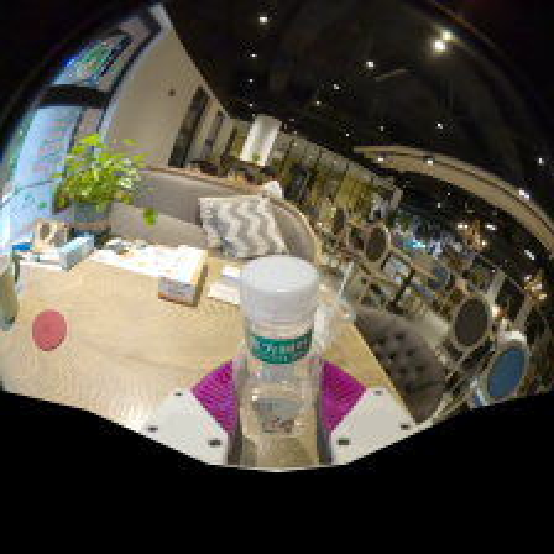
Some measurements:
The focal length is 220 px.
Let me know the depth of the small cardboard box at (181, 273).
0.39m

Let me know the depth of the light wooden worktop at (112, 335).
0.25m

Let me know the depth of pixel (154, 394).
0.21m

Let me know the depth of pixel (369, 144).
4.39m

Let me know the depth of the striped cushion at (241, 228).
1.21m

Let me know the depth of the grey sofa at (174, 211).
1.33m

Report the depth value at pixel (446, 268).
2.77m

